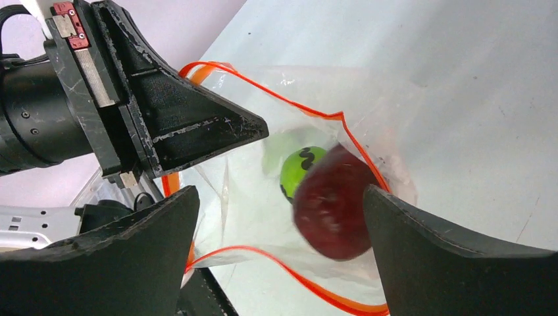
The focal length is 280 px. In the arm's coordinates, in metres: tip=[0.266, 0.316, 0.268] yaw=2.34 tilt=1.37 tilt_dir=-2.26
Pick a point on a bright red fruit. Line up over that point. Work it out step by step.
Bright red fruit: pixel (330, 224)
Going straight down, the gripper lands at: (336, 226)
Offset right in the image: about -0.005 m
Offset up in the image: about 0.002 m
Image right, in the arm's axes = (cos(yaw), sin(yaw)) = (cos(2.34), sin(2.34)) = (-0.696, 0.718)
Image up, in the arm's axes = (-sin(yaw), cos(yaw)) = (-0.718, -0.696)
Move = offset right * image right + offset up * image up = -0.005 * (-0.696, 0.718) + 0.002 * (-0.718, -0.696) = (0.002, -0.005) m
Goal = tip + move = (0.266, 0.316) + (0.002, -0.005) = (0.268, 0.311) m
Length of the move = sqrt(0.002^2 + (-0.005)^2) = 0.005 m
Lined up before moving (within 0.02 m)? 0.005 < 0.02, so yes
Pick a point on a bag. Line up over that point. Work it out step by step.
Bag: pixel (359, 108)
Going straight down, the gripper lands at: (336, 226)
Offset right in the image: about 0.004 m
Offset up in the image: about 0.207 m
Image right, in the arm's axes = (cos(yaw), sin(yaw)) = (cos(2.34), sin(2.34)) = (-0.696, 0.718)
Image up, in the arm's axes = (-sin(yaw), cos(yaw)) = (-0.718, -0.696)
Move = offset right * image right + offset up * image up = 0.004 * (-0.696, 0.718) + 0.207 * (-0.718, -0.696) = (-0.151, -0.141) m
Goal = tip + move = (0.266, 0.316) + (-0.151, -0.141) = (0.115, 0.175) m
Length of the move = sqrt((-0.151)^2 + (-0.141)^2) = 0.207 m
Lined up before moving (within 0.02 m)? 0.207 >= 0.02, so no
